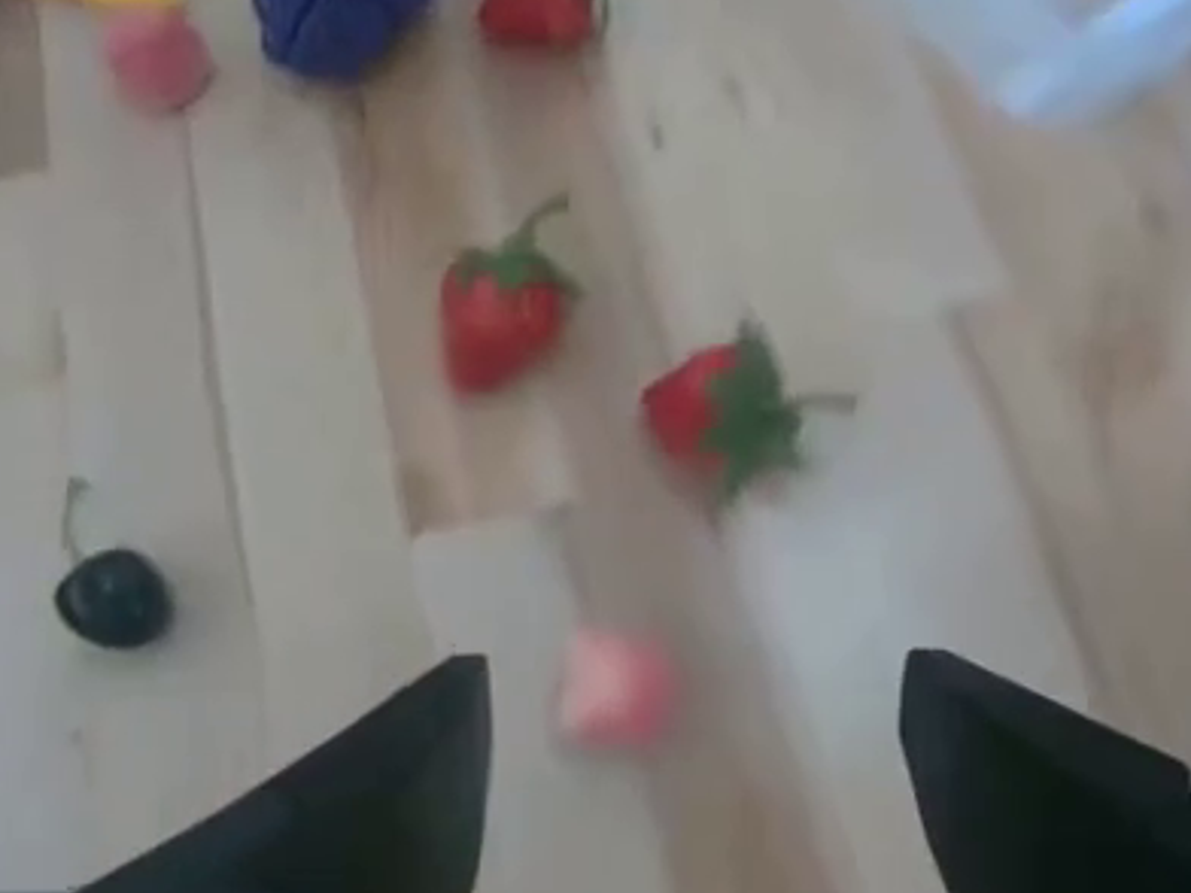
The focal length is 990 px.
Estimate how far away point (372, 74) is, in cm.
30.6
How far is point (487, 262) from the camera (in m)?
0.25
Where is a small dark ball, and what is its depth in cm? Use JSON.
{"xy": [110, 593], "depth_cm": 24.1}
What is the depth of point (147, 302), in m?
0.29
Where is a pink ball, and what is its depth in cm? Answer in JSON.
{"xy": [153, 44], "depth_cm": 29.0}
